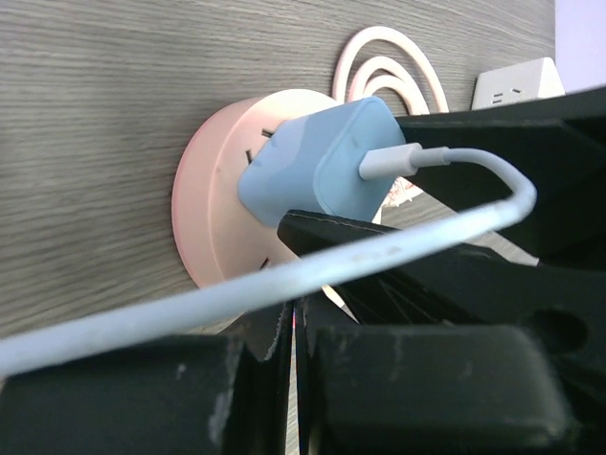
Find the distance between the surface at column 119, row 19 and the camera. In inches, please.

about 5.2 in

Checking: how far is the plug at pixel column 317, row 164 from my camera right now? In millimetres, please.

about 106 mm

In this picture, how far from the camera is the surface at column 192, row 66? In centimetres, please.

about 15.2 cm

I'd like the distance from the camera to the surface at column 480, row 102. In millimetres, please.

about 327 mm

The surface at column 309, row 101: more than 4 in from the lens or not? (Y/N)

Y

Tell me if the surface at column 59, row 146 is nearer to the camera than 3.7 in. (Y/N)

N

